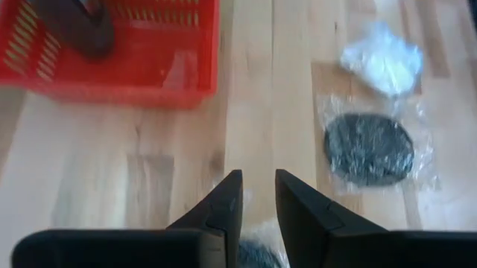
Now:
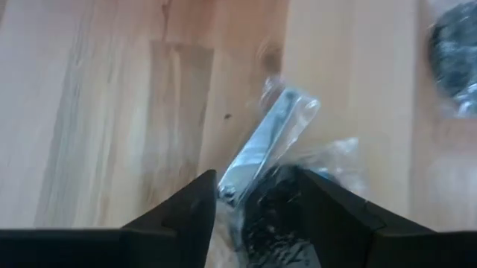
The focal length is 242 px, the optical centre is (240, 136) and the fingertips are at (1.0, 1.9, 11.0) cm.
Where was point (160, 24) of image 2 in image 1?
[134, 142]
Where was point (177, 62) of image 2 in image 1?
[147, 170]
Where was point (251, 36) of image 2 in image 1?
[201, 147]
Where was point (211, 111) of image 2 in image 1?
[174, 204]
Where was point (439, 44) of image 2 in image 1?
[329, 143]
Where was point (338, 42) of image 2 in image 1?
[263, 146]
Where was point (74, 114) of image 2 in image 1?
[66, 215]
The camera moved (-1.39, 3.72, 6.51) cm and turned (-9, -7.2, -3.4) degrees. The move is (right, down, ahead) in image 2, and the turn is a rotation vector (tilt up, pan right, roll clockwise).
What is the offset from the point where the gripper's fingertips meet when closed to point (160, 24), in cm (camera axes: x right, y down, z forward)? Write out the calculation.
In image 1: (134, 142)
Lens distortion: small
Without the rotation = (134, 142) rotated by (9, 7.2, 3.4) degrees = (169, 99)
Disparity in y = 99 - 24 = 75 px
Pixels from centre = 99 - 136 = -37 px
Depth = (focal length · move down - pixels from centre · move ahead) / disparity = (242 · 3.72 - (-37) · 6.51) / 75 = (900.24 - (-240.87)) / 75 = 1141.11 / 75 = 15.2 cm
Right of the camera = (x - centre x) · depth / focal length = (160 - 240) · 15.2 / 242 = -5.0 cm
Down from the camera = (y - centre y) · depth / focal length = (24 - 136) · 15.2 / 242 = -7.0 cm
From the fingertips = (right, down, depth) - fingertips = (-5.0, -7.0, 15.2) - (1.0, 1.9, 11.0) = (-6.0, -8.9, 4.2) cm
Between the fingers? no
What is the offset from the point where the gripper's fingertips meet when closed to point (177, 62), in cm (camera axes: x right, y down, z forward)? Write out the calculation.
In image 1: (147, 170)
Lens distortion: small
Without the rotation = (147, 170) rotated by (9, 7.2, 3.4) degrees = (180, 127)
Disparity in y = 127 - 62 = 65 px
Pixels from centre = 127 - 136 = -9 px
Depth = (focal length · move down - pixels from centre · move ahead) / disparity = (242 · 3.72 - (-9) · 6.51) / 65 = (900.24 - (-58.59)) / 65 = 958.83 / 65 = 14.8 cm
Right of the camera = (x - centre x) · depth / focal length = (177 - 240) · 14.8 / 242 = -3.9 cm
Down from the camera = (y - centre y) · depth / focal length = (62 - 136) · 14.8 / 242 = -4.5 cm
From the fingertips = (right, down, depth) - fingertips = (-3.9, -4.5, 14.8) - (1.0, 1.9, 11.0) = (-4.9, -6.4, 3.8) cm
Between the fingers? no
